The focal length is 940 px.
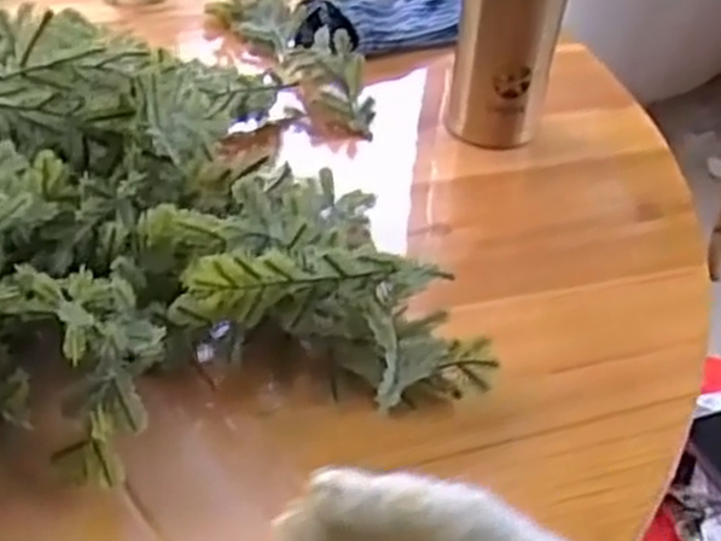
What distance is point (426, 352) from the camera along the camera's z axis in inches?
18.53

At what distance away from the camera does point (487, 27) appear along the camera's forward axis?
2.140ft

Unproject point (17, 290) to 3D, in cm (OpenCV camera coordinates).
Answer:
(-14.6, 0.8, 39.8)

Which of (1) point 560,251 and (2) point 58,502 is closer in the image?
(2) point 58,502

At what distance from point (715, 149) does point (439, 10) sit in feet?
5.864

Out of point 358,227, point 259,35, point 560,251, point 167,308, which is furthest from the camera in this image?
point 259,35

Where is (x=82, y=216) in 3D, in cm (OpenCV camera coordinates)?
(-13.9, -2.7, 46.7)

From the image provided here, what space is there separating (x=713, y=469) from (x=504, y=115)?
386 mm

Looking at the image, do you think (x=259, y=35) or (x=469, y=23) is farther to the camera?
(x=259, y=35)

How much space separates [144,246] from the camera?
0.474 meters

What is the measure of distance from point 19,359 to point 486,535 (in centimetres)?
24.0

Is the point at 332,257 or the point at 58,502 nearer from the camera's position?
the point at 58,502

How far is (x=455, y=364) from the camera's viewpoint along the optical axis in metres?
0.487

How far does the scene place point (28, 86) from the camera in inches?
19.91

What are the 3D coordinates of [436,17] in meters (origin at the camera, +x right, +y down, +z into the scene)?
(0.069, -0.229, 0.846)

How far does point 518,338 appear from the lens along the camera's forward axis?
1.793 feet

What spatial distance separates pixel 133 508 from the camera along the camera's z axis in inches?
15.78

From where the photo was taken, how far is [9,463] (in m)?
0.414

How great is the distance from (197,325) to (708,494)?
0.540 metres

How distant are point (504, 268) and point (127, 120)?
0.313 meters

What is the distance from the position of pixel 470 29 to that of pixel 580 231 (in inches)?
6.35

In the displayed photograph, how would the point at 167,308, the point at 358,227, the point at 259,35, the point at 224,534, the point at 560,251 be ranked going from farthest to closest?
the point at 259,35
the point at 560,251
the point at 358,227
the point at 167,308
the point at 224,534

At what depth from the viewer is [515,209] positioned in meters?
0.713
